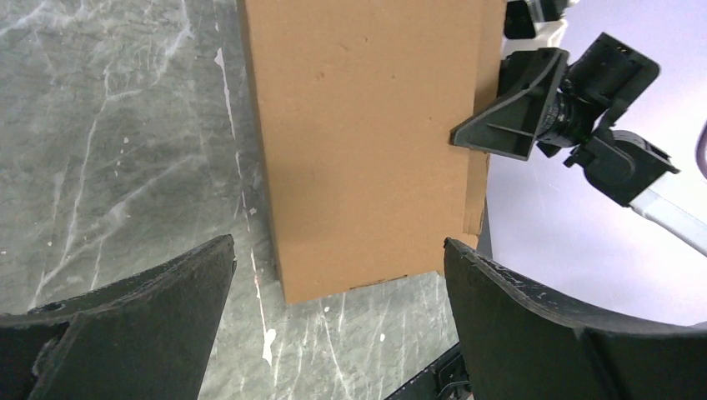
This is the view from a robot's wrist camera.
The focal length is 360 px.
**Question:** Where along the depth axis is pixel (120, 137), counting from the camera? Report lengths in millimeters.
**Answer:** Somewhere near 291 mm.

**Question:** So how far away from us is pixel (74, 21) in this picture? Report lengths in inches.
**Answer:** About 11.2 in.

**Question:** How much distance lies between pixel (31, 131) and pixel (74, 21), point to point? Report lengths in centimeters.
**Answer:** Best guess: 10.0 cm.

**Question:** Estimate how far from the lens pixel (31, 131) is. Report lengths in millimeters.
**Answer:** That's 250 mm.

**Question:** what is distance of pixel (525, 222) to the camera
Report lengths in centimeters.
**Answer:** Pixel (525, 222) sits about 80.7 cm away.

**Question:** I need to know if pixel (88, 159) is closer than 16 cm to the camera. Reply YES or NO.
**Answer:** NO.

